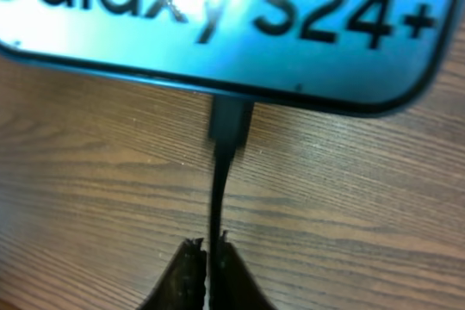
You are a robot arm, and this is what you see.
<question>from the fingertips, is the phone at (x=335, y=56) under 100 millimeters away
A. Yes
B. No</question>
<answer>A</answer>
